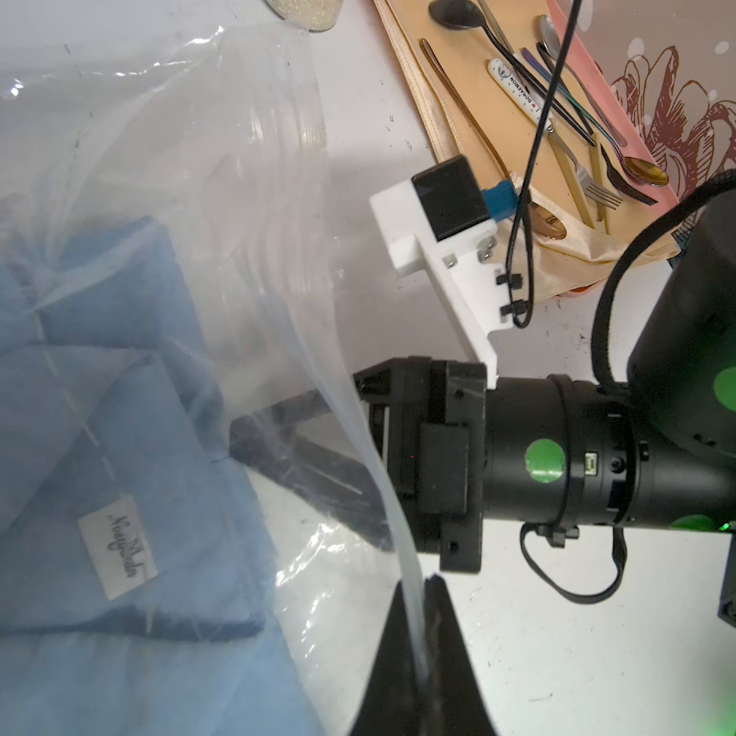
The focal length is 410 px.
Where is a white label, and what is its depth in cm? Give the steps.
Location: (118, 548)
Opposite edges: (103, 507), (135, 588)
Size in the image = √((135 − 103)² + (588 − 507)²) = 87 px
True size ≈ 3.0 cm
Depth = focal length × true size / size in the image = 410 × 3.0 / 87 = 14.1 cm
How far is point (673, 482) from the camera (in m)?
0.133
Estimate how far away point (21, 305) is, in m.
0.163
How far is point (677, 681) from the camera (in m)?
0.292
